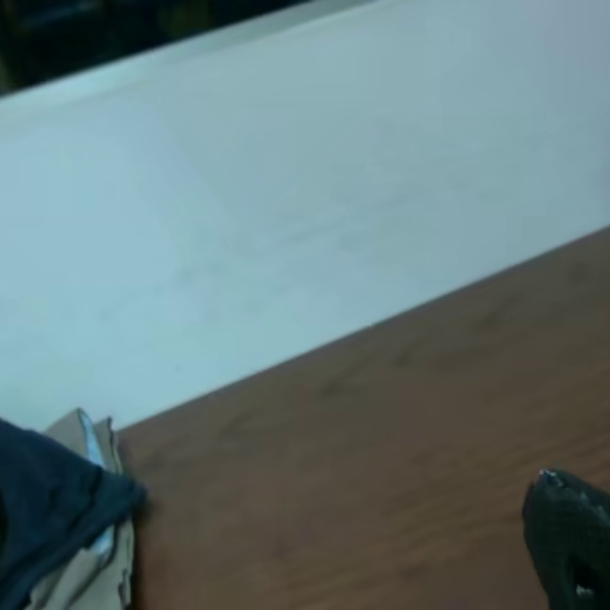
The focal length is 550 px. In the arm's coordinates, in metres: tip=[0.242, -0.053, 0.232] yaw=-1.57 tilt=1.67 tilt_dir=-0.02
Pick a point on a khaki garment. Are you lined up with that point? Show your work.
Khaki garment: at (99, 575)
Going straight down, the gripper lands: below the picture
Error right in the picture ≈ -0.182 m
Error up in the picture ≈ 0.217 m
Picture right, in the arm's axes = (cos(yaw), sin(yaw)) = (cos(-1.57), sin(-1.57)) = (0.001, -1.000)
Picture up, in the arm's axes = (-sin(yaw), cos(yaw)) = (1.000, 0.001)
Move = error right × picture right + error up × picture up = -0.182 × (0.001, -1.000) + 0.217 × (1.000, 0.001) = (0.217, 0.182) m
Target = tip + move = (0.242, -0.053) + (0.217, 0.182) = (0.459, 0.129) m
Distance to move = √(0.217² + 0.182²) = 0.283 m
Lined up (within 0.02 m)? 0.283 ≥ 0.02, so no
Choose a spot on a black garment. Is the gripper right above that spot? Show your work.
Black garment: at (68, 499)
Going straight down, the gripper lands: below the picture
Error right in the picture ≈ -0.219 m
Error up in the picture ≈ 0.283 m
Picture right, in the arm's axes = (cos(yaw), sin(yaw)) = (cos(-1.57), sin(-1.57)) = (0.001, -1.000)
Picture up, in the arm's axes = (-sin(yaw), cos(yaw)) = (1.000, 0.001)
Move = error right × picture right + error up × picture up = -0.219 × (0.001, -1.000) + 0.283 × (1.000, 0.001) = (0.283, 0.219) m
Target = tip + move = (0.242, -0.053) + (0.283, 0.219) = (0.525, 0.166) m
Distance to move = √(0.283² + 0.219²) = 0.358 m
Lined up (within 0.02 m)? 0.358 ≥ 0.02, so no
